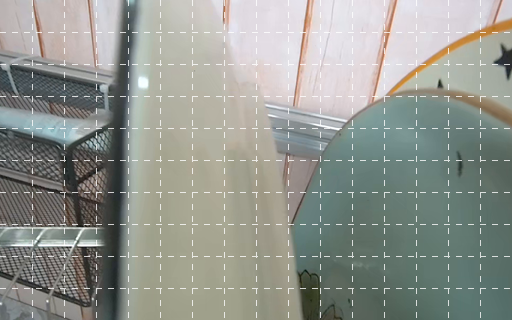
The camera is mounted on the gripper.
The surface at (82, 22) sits 37.3 cm from the camera.
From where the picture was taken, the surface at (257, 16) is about 32.3 cm away.
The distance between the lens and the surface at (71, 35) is 38.2 cm.
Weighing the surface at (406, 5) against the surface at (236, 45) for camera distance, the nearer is the surface at (406, 5).
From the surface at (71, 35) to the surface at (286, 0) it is 23.2 cm.
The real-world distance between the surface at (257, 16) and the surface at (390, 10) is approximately 11.4 cm.
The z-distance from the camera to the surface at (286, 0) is 31.1 cm.
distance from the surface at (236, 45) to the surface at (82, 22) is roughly 16.6 cm
